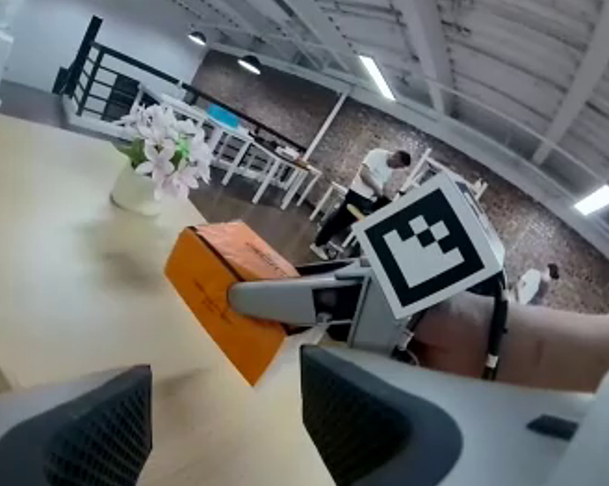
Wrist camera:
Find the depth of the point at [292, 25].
155.2 inches.

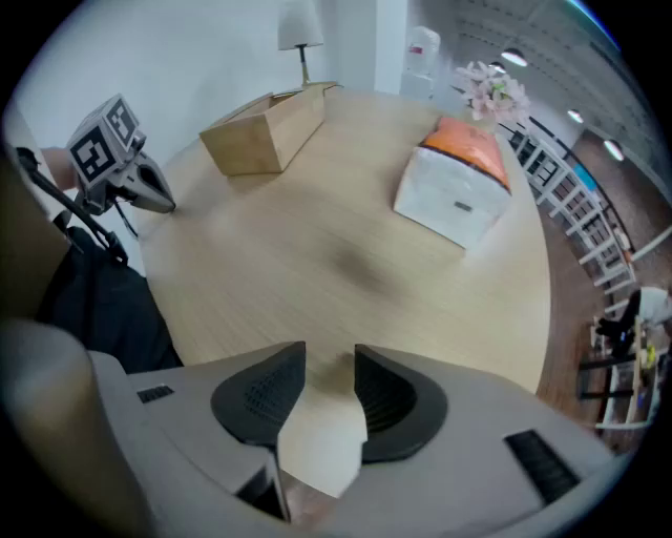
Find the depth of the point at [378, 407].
2.7 inches.

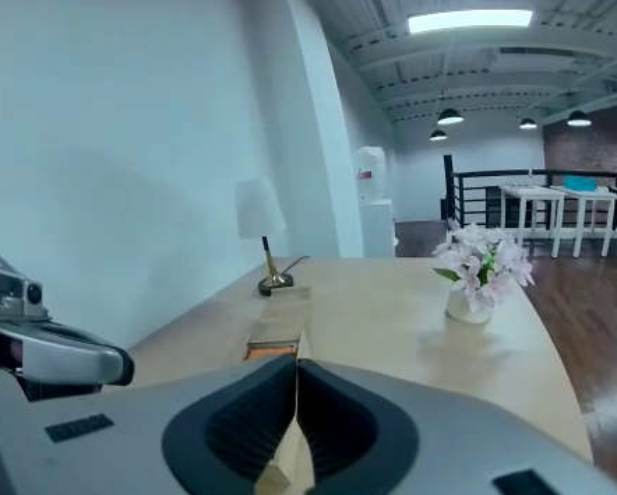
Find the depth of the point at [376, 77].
131.2 inches.

